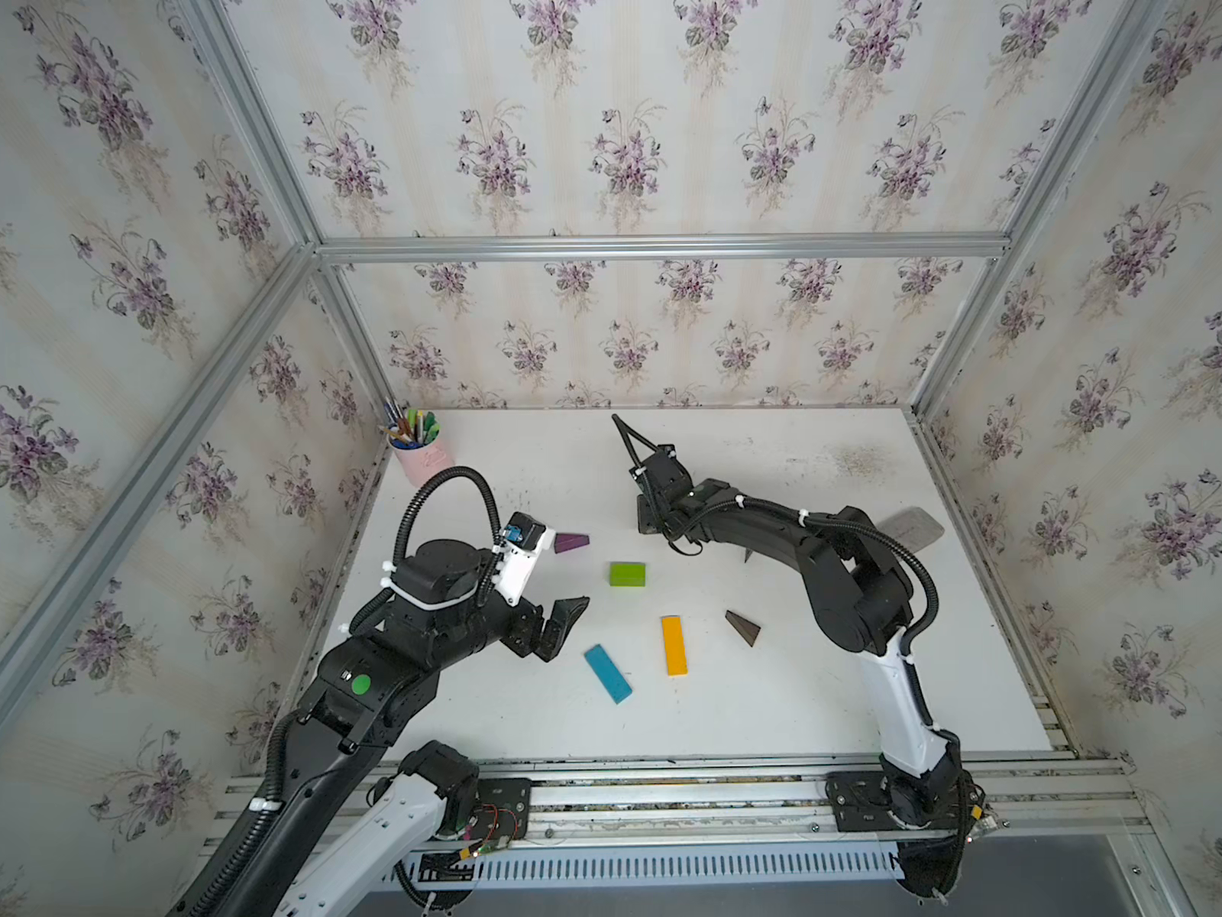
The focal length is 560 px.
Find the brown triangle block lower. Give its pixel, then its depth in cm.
(749, 631), 88.2 cm
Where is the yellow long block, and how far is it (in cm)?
(670, 626), 90.7 cm
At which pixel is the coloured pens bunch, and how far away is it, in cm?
(406, 429), 104.1 cm
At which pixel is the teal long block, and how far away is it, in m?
(596, 656), 0.871 m
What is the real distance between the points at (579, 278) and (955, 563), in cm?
86.0
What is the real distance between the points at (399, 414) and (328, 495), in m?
0.191
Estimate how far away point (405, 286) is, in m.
1.034
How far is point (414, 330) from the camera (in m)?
1.107
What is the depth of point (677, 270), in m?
1.031
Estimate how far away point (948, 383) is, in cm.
118.9
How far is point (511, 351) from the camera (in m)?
1.157
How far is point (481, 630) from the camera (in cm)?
55.3
